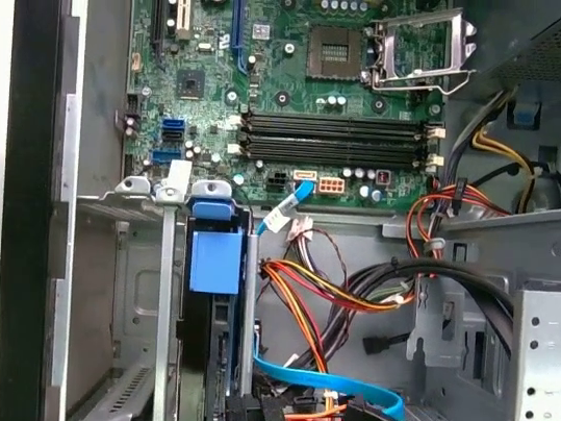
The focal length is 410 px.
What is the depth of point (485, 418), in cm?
25.2
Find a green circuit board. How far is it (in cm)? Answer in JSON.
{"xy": [279, 35], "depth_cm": 32.1}
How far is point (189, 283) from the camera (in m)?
0.184
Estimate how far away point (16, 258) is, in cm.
16.4
